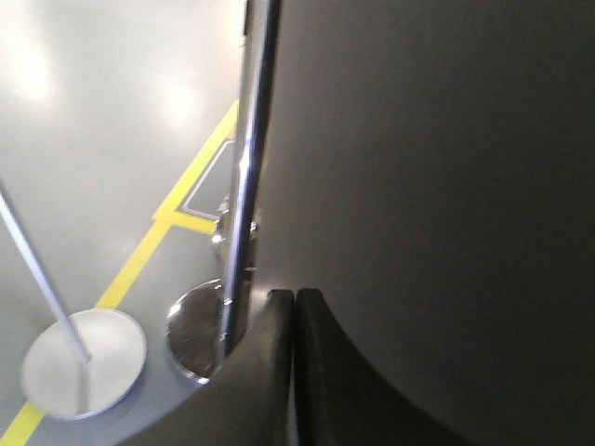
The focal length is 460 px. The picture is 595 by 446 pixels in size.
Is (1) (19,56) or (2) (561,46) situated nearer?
(2) (561,46)

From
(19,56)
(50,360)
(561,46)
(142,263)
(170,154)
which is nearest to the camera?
(561,46)

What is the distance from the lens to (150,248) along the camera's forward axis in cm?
142.9

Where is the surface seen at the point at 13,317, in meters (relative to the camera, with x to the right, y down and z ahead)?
(-0.783, 0.295, 1.242)

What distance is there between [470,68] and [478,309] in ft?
0.31

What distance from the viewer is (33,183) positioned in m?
1.60

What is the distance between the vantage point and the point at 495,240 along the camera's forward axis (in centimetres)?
17.0

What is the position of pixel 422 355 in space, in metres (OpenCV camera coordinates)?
(0.060, 0.074, 0.232)

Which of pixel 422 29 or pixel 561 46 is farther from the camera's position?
pixel 422 29

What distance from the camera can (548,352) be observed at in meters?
0.16

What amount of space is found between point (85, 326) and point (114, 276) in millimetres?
191

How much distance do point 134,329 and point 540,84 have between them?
48.52 inches

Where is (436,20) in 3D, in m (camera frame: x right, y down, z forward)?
(0.050, -0.070, 0.173)

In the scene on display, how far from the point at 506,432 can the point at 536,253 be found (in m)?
0.09

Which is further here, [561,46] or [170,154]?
[170,154]

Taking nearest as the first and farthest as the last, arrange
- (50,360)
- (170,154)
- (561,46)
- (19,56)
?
1. (561,46)
2. (50,360)
3. (170,154)
4. (19,56)

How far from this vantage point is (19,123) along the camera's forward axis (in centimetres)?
183.1

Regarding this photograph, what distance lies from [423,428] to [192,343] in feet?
3.90

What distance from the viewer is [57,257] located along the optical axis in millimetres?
1385

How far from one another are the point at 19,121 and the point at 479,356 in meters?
2.08

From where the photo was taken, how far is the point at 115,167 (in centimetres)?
167.5

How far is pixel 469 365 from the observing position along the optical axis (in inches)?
7.88

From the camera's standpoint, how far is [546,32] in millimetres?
135
